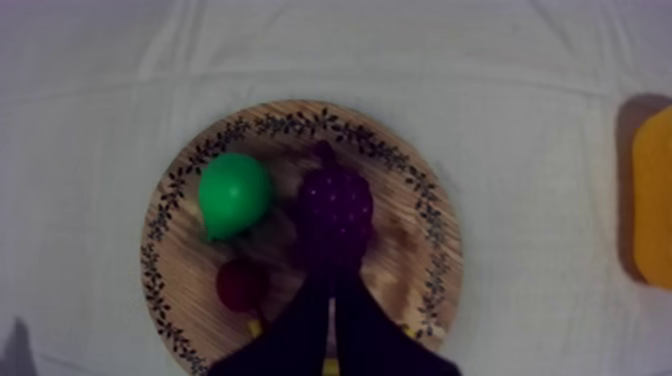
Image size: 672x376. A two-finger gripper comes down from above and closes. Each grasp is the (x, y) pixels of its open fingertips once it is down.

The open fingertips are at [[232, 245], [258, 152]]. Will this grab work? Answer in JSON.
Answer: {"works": true}

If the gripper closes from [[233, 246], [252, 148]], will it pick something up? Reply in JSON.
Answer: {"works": true}

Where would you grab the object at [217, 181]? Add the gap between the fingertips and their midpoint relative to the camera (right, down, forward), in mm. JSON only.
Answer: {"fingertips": [[220, 244], [249, 149]], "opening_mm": 87, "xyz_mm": [-97, 7, 327]}

